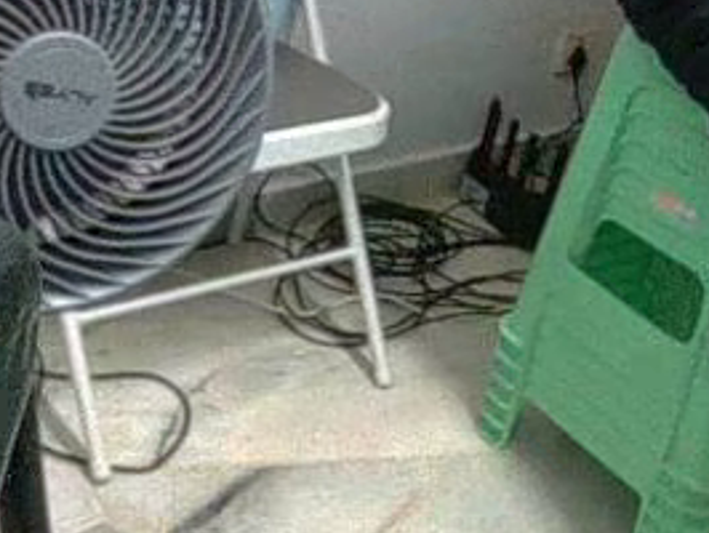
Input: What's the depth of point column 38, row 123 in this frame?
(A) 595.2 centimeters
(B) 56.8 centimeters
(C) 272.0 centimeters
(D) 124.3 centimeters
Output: B
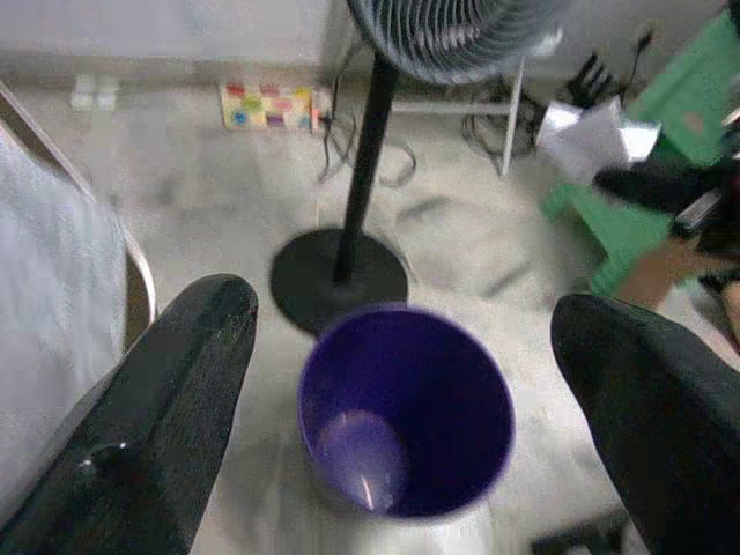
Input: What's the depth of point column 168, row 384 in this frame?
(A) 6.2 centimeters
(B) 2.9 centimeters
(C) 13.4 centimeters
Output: A
